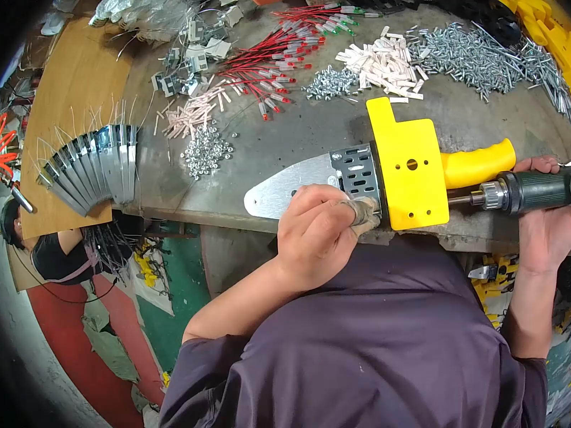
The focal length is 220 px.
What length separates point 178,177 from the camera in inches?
12.92

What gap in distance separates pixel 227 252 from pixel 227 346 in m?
1.125

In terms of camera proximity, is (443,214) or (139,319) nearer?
(443,214)

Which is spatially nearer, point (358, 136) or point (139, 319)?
point (358, 136)

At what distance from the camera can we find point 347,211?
155 mm

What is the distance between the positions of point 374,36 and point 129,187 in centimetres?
49.3

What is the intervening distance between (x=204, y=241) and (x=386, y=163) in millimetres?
1334

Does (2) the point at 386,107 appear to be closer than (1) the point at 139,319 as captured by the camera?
Yes

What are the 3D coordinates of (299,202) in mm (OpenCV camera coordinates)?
(12, -10, 193)

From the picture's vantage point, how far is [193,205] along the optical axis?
0.318 metres

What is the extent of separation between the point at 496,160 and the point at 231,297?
353 millimetres

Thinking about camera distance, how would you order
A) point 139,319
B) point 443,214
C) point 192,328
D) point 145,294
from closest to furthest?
point 443,214 < point 192,328 < point 145,294 < point 139,319

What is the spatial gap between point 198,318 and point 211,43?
1.367ft

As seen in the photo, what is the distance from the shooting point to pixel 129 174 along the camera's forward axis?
0.358 metres

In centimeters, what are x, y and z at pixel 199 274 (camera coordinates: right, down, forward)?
(-62.5, 42.2, 144.5)

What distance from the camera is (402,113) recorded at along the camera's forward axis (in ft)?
0.669

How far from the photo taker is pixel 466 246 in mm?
185

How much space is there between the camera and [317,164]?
0.736 feet

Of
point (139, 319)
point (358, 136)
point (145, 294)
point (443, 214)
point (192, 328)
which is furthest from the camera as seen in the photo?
point (139, 319)

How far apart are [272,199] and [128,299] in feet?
8.917

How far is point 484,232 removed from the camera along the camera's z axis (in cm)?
17.6

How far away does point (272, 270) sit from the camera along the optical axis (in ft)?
0.771

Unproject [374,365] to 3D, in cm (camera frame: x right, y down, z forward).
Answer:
(6.5, 11.5, 12.6)
